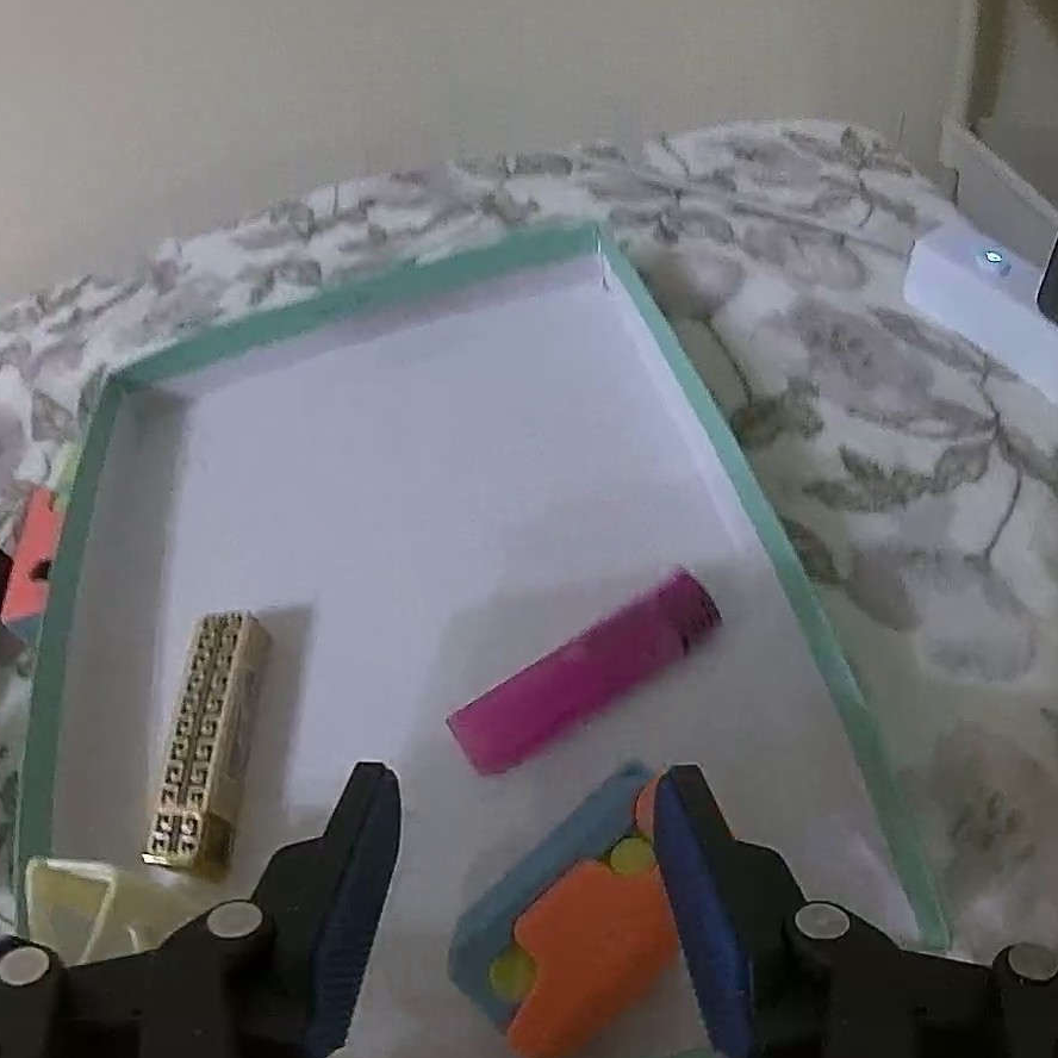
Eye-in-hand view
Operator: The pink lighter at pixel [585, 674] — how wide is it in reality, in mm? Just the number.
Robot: 22
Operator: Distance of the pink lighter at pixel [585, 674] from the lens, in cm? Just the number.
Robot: 19.5
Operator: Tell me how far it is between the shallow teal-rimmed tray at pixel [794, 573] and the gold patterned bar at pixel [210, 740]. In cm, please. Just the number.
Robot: 16.9
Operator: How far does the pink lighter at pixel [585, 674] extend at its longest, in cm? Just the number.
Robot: 8.0
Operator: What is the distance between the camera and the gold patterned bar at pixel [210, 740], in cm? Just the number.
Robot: 19.4
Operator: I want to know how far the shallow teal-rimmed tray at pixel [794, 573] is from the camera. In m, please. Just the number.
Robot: 0.186
